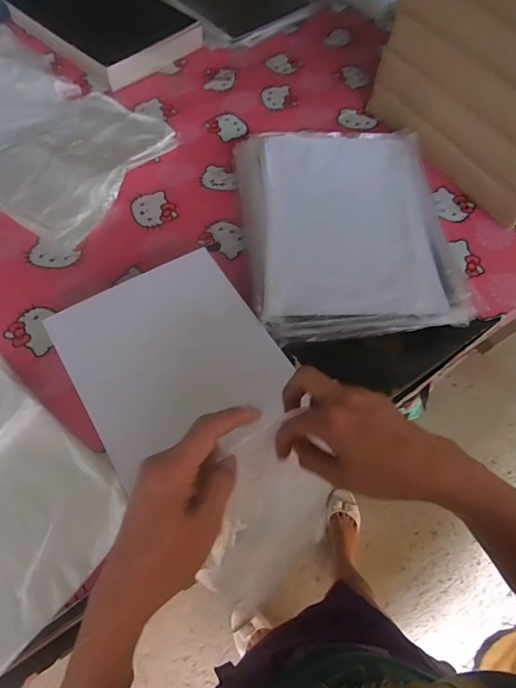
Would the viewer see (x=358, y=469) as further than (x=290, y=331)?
No

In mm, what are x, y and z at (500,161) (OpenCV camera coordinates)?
(399, -299, 712)

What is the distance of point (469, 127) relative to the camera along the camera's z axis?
0.737 meters

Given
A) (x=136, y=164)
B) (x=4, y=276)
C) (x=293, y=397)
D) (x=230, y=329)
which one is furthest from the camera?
(x=136, y=164)

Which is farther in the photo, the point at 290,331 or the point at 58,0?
the point at 58,0

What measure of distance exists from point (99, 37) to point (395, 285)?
127.6 centimetres

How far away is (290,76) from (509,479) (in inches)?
58.54

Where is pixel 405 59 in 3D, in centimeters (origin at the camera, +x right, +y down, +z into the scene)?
(26.1, -50.6, 76.9)

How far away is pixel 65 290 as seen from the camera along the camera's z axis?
685mm

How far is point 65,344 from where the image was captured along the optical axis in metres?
0.589

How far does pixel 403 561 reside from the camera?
1.291 meters

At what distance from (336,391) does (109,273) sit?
49.4 cm

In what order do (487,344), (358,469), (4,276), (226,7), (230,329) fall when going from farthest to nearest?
(487,344) > (226,7) > (4,276) > (230,329) > (358,469)

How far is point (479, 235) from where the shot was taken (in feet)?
2.466

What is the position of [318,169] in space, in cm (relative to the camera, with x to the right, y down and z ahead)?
(10.5, -30.3, 75.1)

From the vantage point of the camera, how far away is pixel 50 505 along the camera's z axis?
1.676 feet

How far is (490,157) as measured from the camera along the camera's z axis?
72.7cm

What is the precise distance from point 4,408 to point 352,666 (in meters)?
0.486

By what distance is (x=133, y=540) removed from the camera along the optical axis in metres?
0.269

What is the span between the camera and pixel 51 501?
514 millimetres

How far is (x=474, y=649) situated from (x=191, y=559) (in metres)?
1.359

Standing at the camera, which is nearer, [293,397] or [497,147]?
[293,397]

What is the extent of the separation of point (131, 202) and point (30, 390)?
1.210 ft
